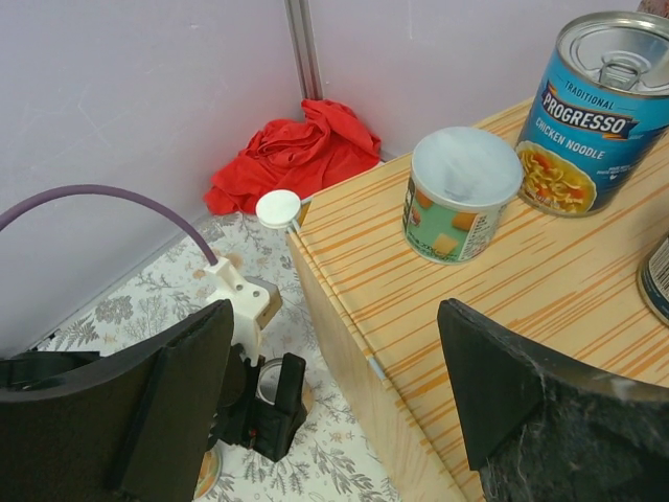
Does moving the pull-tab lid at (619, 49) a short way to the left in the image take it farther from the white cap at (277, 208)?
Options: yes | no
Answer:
no
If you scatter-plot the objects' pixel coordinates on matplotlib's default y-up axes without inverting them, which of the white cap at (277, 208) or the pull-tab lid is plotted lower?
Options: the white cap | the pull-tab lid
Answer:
the pull-tab lid
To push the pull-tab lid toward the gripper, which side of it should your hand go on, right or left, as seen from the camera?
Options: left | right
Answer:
right
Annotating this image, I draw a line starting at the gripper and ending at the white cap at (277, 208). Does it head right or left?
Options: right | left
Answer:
left
